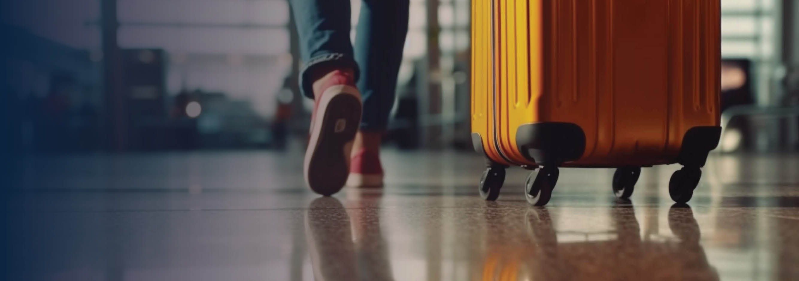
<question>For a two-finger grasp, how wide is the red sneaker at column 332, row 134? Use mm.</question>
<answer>Roughly 82 mm.</answer>
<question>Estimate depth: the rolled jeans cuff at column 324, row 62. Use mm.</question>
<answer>Looks like 2140 mm.</answer>
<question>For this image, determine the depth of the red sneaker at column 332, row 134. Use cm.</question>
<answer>About 209.1 cm.</answer>
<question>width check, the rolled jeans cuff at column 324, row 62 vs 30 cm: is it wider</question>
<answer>nope</answer>
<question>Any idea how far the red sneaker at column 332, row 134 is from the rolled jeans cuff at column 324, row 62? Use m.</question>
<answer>I'd say 0.151 m.</answer>
